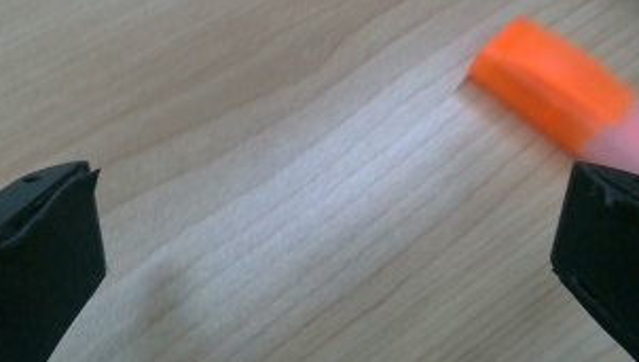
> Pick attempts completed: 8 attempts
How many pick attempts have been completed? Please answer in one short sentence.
A total of 8 attempts have been completed.
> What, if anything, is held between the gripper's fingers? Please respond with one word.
Nothing
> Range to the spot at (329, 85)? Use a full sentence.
In this image, the depth of the spot at (329, 85) is roughly 14.3 cm.
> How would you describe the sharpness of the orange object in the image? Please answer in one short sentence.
The orange object appears blurred.
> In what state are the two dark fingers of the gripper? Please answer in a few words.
Open, spread wide apart
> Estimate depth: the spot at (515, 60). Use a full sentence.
Looking through the camera, the spot at (515, 60) is about 13.5 cm away.
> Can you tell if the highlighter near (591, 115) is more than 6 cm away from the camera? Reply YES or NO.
YES.
